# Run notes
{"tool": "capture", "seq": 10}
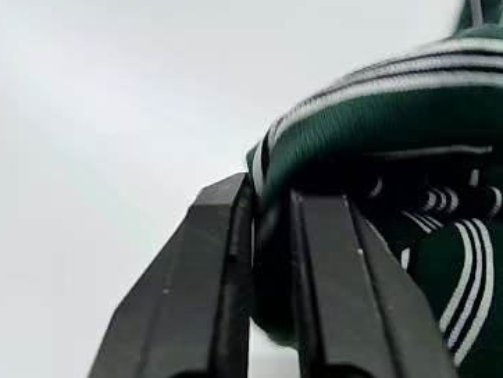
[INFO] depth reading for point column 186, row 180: 217 mm.
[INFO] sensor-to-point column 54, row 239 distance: 205 mm.
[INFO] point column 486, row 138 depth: 92 mm.
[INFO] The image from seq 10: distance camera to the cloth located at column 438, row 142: 89 mm.
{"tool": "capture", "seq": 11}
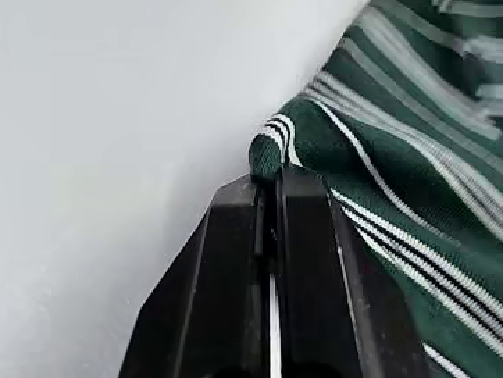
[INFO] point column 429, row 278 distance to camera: 118 mm.
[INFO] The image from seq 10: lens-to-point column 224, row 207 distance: 78 mm.
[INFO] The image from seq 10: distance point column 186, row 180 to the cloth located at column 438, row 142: 148 mm.
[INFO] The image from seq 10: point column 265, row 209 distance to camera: 86 mm.
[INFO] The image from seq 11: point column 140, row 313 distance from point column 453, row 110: 161 mm.
